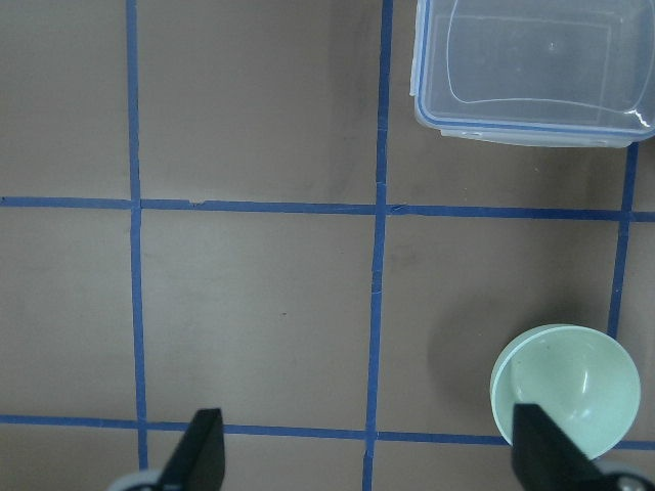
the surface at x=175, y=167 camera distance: 47 cm
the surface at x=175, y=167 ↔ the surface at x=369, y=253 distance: 21 cm
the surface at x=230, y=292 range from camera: 49 cm
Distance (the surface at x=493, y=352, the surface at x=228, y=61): 39 cm
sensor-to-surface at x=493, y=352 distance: 49 cm
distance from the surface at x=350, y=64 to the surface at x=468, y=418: 38 cm
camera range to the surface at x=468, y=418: 50 cm
